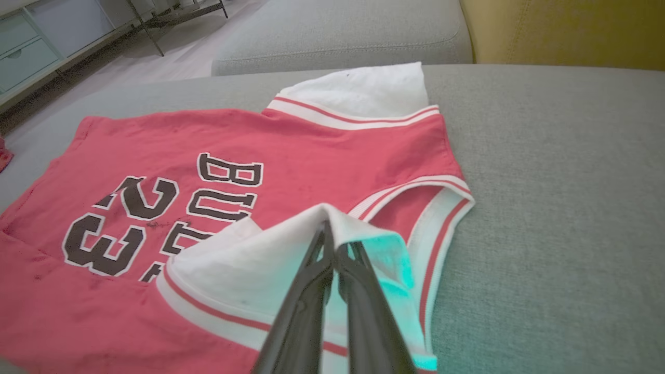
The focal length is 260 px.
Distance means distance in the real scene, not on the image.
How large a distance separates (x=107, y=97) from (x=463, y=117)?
1.787 feet

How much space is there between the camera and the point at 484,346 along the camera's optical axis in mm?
120

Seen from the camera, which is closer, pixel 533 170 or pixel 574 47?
pixel 533 170

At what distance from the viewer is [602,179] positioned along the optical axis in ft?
0.533

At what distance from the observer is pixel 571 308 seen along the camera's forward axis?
123mm

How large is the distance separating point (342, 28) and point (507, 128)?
421 millimetres

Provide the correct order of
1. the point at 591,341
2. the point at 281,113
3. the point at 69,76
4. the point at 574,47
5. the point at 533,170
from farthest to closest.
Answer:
the point at 69,76 → the point at 574,47 → the point at 281,113 → the point at 533,170 → the point at 591,341

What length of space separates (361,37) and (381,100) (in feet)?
1.118

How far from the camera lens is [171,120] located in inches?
10.66

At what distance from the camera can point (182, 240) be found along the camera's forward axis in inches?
7.10

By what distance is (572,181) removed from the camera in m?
0.165

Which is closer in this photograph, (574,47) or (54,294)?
(54,294)

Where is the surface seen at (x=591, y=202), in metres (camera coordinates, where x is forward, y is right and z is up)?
(0.154, 0.161, 0.003)

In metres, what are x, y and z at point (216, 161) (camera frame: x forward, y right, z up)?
(0.221, -0.100, 0.040)

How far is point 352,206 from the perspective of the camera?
0.170 meters

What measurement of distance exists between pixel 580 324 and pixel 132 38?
330.1cm

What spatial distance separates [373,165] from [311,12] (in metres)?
0.536

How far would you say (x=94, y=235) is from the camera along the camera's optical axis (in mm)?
202

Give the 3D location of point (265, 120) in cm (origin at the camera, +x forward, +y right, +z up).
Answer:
(23.5, -6.2, 8.1)

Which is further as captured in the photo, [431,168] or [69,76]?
[69,76]

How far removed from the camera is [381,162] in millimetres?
189

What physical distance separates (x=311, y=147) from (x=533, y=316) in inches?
7.17

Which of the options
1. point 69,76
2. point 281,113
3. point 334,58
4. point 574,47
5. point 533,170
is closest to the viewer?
point 533,170
